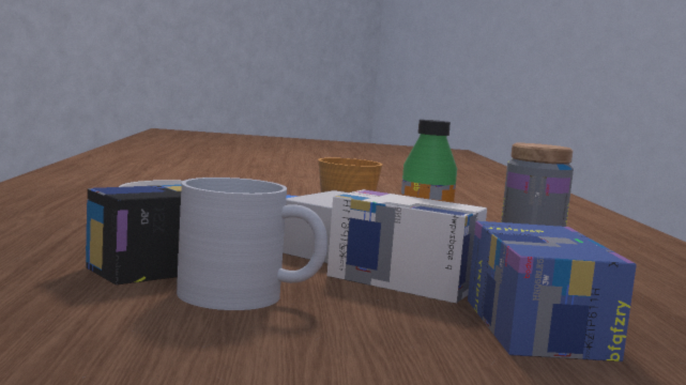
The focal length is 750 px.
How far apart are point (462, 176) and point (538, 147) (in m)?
0.795

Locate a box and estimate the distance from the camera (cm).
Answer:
[404,243], 64.6 cm

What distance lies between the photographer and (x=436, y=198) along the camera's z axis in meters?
0.711

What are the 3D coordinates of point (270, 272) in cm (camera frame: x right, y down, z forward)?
(-5.6, 6.1, 57.8)

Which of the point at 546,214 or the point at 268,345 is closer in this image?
the point at 268,345

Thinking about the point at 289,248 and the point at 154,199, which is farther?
the point at 289,248

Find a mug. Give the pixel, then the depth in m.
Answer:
[239, 243], 0.558 m

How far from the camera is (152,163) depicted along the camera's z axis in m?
1.386

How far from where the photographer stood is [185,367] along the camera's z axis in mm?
449

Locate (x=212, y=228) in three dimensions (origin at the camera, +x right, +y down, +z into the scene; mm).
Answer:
(-97, 27, 556)

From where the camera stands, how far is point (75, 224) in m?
0.818

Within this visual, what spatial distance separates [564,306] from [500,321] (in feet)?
0.161

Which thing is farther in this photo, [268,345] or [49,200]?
[49,200]

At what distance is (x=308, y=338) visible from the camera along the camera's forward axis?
20.37 inches

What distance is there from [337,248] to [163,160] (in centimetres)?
83.4

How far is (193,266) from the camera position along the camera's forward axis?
56.6 centimetres

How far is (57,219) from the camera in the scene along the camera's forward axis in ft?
2.731

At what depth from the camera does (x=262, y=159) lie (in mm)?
1575

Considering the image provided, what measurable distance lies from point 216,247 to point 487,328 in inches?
8.36
